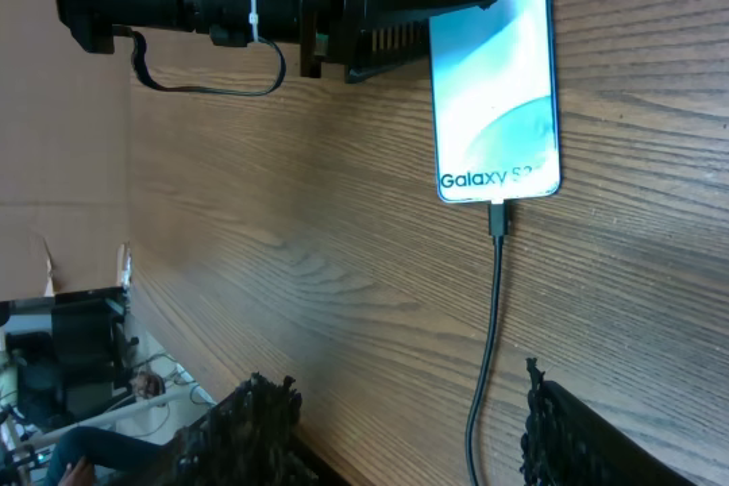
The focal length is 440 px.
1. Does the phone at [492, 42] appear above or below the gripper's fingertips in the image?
above
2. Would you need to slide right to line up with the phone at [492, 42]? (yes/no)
yes
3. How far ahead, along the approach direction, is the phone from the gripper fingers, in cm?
22.6
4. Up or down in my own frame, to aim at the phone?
up
